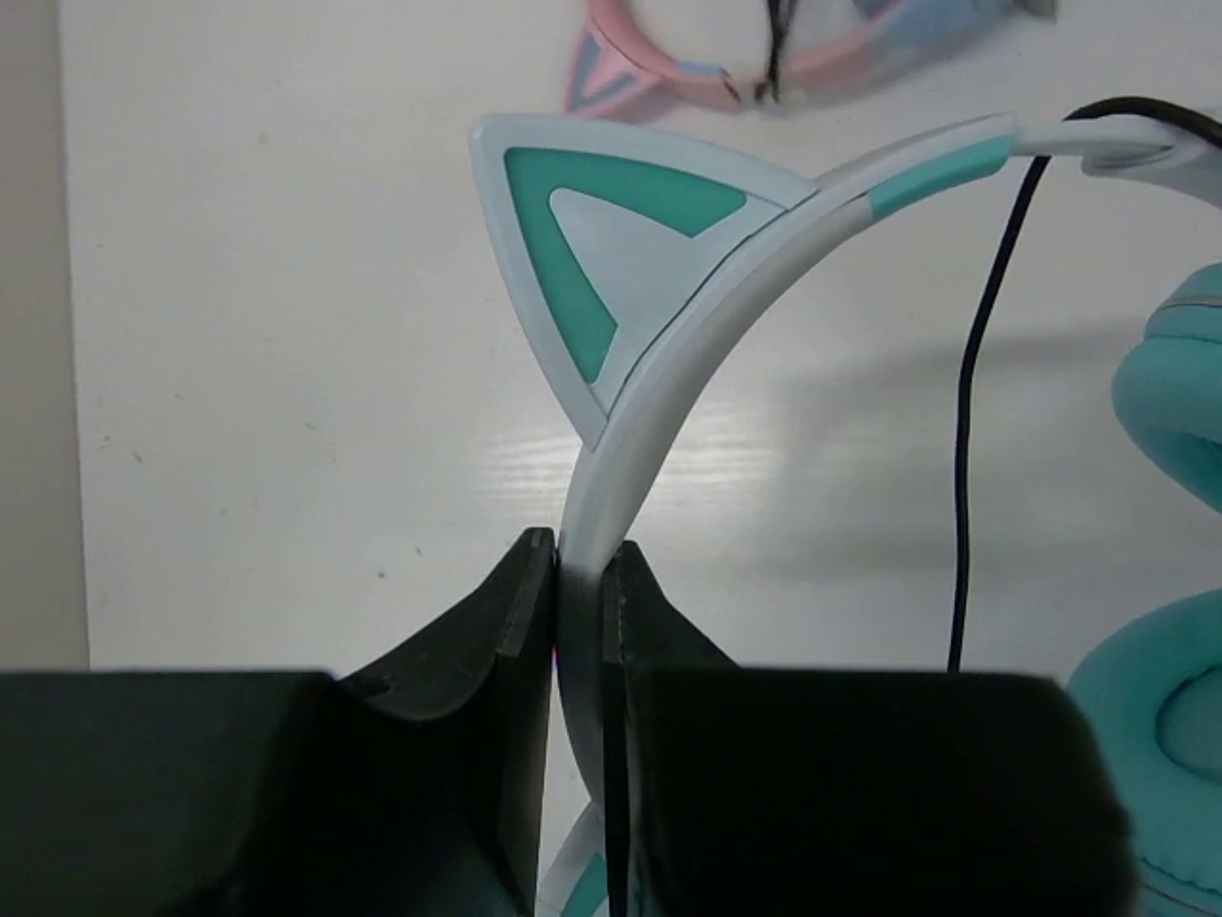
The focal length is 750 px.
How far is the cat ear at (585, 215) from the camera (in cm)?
11.8
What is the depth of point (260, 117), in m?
0.426
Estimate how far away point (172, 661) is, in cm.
43.5
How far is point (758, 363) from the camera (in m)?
0.339
